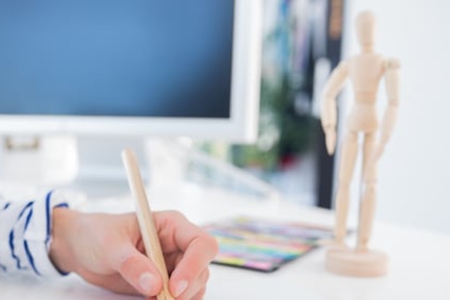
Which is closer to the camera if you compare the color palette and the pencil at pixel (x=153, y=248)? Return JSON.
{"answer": "pencil"}

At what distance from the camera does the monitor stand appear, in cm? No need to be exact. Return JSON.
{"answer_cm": 148}

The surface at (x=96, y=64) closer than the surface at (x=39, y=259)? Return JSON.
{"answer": false}

